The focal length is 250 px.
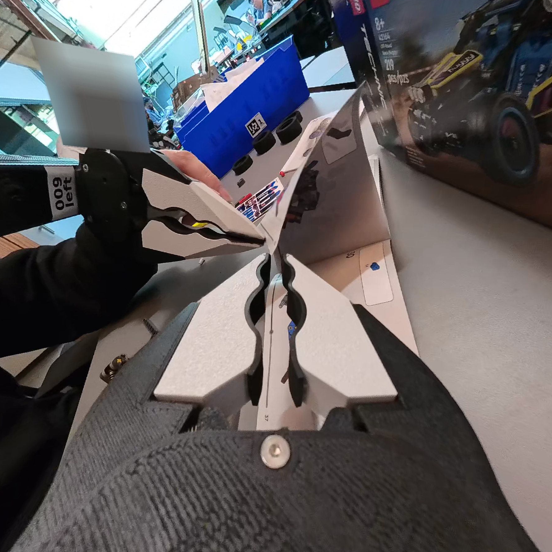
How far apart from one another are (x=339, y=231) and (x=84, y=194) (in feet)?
0.683

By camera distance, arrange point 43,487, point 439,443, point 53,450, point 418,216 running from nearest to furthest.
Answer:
point 439,443 < point 418,216 < point 43,487 < point 53,450

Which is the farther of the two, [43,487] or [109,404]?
[43,487]

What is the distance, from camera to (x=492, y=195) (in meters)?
0.156

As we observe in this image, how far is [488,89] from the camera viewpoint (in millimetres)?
117

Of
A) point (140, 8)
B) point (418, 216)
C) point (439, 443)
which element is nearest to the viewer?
point (439, 443)

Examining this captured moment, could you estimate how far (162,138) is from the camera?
134.3 centimetres

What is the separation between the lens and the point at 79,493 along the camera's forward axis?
0.153 feet

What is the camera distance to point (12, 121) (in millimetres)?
4082

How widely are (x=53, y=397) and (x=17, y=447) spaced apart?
142mm

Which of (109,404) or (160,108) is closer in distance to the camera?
(109,404)

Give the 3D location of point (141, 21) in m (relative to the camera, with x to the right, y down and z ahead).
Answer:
(-2.496, -4.751, 4.684)

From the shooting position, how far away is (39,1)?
12.231ft

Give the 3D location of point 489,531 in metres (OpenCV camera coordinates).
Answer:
(0.035, 0.041, 0.040)

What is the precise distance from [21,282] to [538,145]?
0.511 metres

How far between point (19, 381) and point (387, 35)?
4052mm

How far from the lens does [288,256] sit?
0.412 feet

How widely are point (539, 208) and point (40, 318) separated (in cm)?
52.4

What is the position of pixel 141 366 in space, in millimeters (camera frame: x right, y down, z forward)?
(-38, 26, 70)

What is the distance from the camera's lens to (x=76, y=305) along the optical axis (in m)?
0.345

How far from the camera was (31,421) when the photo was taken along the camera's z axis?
31.3 cm

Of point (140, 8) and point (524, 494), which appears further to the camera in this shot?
point (140, 8)

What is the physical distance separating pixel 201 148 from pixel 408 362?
21.45 inches
